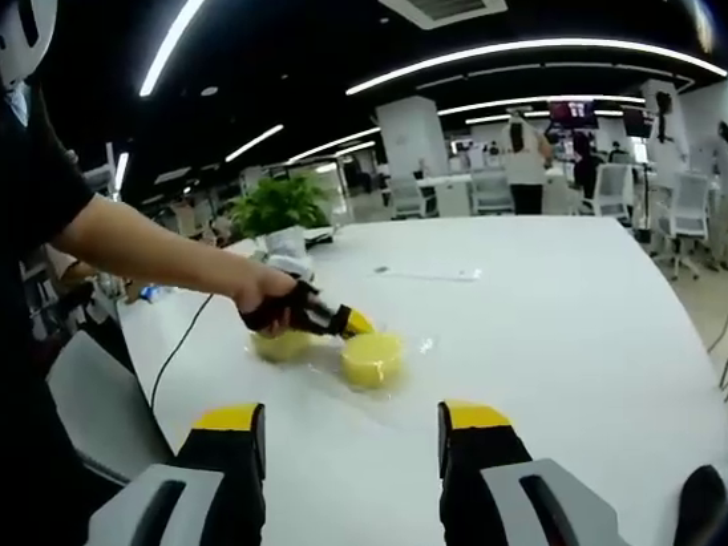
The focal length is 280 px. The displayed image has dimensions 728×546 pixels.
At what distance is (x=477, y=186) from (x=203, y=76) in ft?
11.227

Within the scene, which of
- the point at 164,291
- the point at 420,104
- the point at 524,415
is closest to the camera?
the point at 524,415

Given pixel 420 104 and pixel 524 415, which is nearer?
pixel 524 415

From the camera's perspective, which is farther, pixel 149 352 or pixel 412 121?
pixel 412 121

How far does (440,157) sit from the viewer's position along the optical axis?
5225 millimetres

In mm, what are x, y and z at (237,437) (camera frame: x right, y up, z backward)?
(-41, -54, -73)

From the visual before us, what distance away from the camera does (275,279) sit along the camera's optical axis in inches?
14.14

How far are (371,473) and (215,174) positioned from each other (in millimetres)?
6028

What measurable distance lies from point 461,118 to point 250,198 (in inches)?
230.78

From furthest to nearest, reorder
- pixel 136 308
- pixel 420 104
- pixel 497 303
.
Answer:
pixel 420 104 → pixel 136 308 → pixel 497 303

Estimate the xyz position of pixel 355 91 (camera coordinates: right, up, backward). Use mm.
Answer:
(-101, 2867, -3759)

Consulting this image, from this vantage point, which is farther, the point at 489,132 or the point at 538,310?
the point at 489,132

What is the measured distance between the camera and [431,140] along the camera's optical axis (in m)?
5.071

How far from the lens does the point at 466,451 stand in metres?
0.071

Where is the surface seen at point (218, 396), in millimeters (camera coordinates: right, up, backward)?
(-218, -186, -353)

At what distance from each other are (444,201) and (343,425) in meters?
3.150

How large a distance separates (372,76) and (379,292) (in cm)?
411.3

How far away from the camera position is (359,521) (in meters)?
0.162

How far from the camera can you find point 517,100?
455.4 cm

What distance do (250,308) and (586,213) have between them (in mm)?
2803

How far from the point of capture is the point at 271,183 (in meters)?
0.894

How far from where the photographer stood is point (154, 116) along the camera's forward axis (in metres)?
2.453

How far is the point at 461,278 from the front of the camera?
561 millimetres
